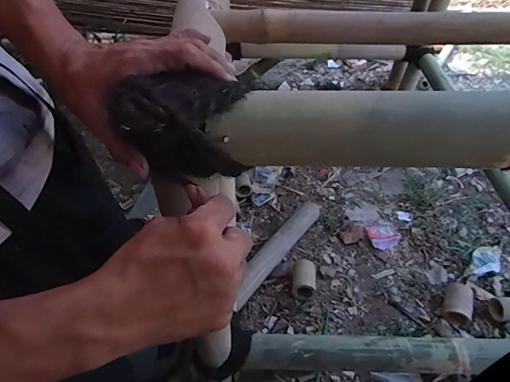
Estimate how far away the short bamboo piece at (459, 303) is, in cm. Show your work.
Opposite edges: (457, 282), (457, 324)
Real size ≈ 12.2 cm
Size in the image = 324 − 282 = 42 px
Focal length ≈ 370 px
Distance from the camera = focal length × real size ÷ size in the image = 370 × 12.2 ÷ 42 = 107.5 cm
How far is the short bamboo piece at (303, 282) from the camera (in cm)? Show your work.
Opposite edges: (304, 258), (303, 300)
Real size ≈ 12.7 cm
Size in the image = √((304 − 303)² + (300 − 258)²) = 42 px
Distance from the camera = focal length × real size ÷ size in the image = 370 × 12.7 ÷ 42 = 111.9 cm
